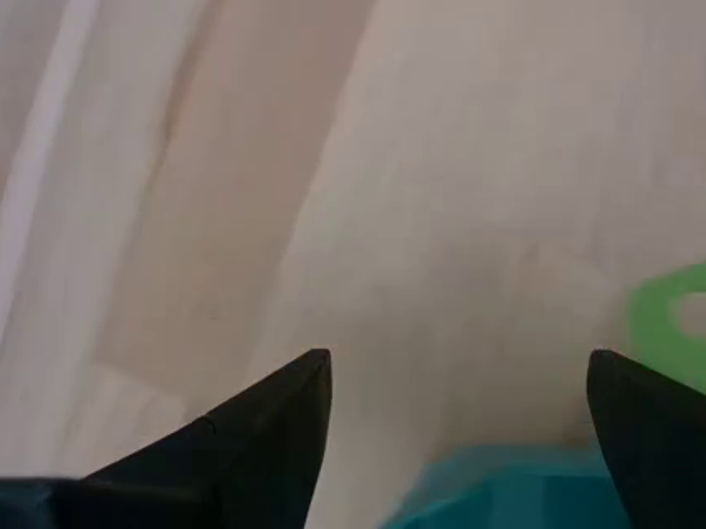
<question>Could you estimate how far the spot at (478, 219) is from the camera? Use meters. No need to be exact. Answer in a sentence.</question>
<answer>The spot at (478, 219) has a depth from the camera of 0.15 m.</answer>
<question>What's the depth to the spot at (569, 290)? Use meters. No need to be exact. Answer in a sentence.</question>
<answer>The range from the camera to the spot at (569, 290) is 0.15 m.</answer>
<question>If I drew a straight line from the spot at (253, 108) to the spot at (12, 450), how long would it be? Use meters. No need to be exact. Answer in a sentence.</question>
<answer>The spot at (253, 108) and the spot at (12, 450) sit about 0.14 m from each other.</answer>
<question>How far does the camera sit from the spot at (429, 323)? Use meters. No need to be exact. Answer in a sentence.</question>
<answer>By my estimate, the spot at (429, 323) is 0.16 m from the camera.</answer>
